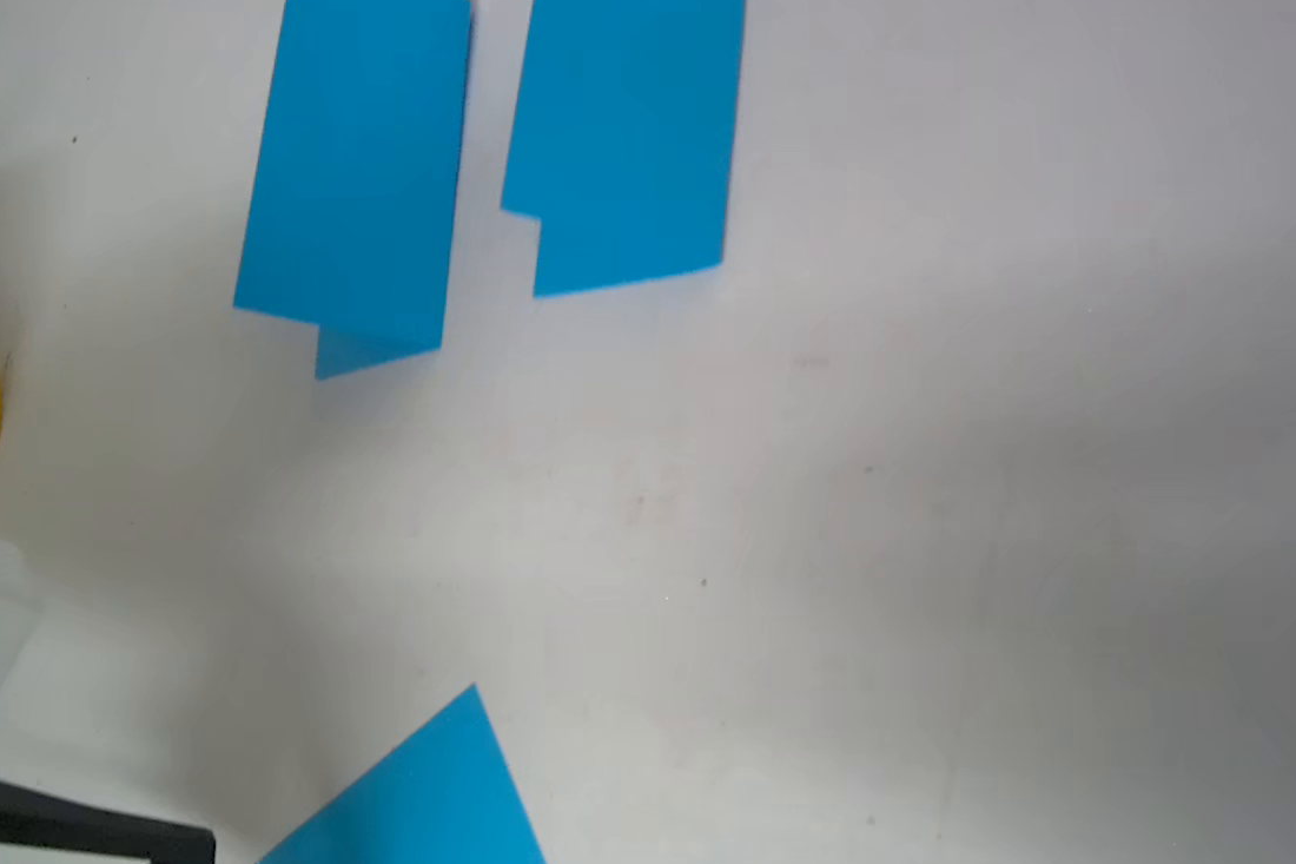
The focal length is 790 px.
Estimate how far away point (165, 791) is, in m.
0.28
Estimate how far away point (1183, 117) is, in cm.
16.8
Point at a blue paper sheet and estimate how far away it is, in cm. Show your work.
Position in the image: (625, 125)
Endpoints: (526, 54), (739, 74)
Span in pixels = √((739 - 526)² + (74 - 54)²) = 214 px
True span ≈ 5.9 cm
Distance = focal length × true span / span in pixels = 790 × 5.9 / 214 = 21.8 cm
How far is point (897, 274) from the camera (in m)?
0.19
